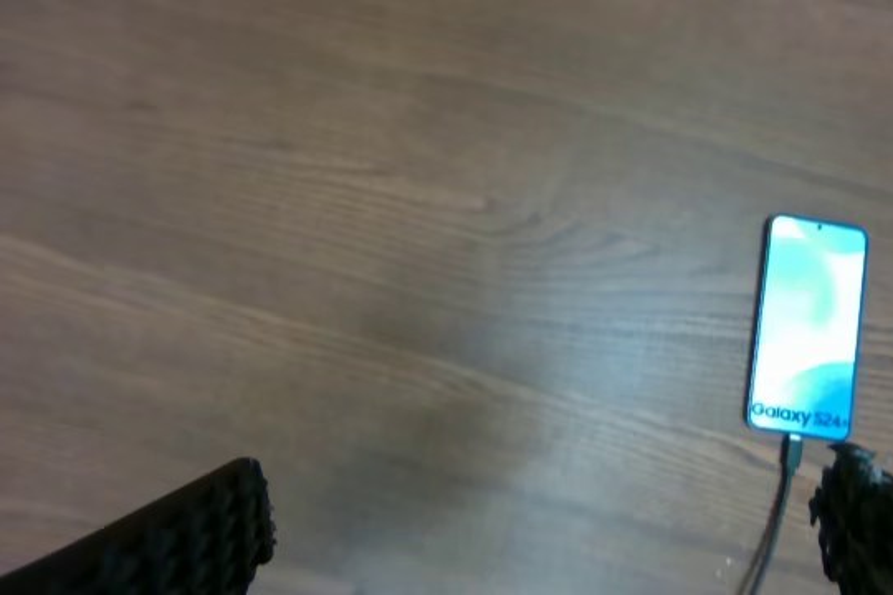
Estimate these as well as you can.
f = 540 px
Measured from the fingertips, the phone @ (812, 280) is 0.361m away.
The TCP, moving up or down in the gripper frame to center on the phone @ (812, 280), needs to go 0.086m down.
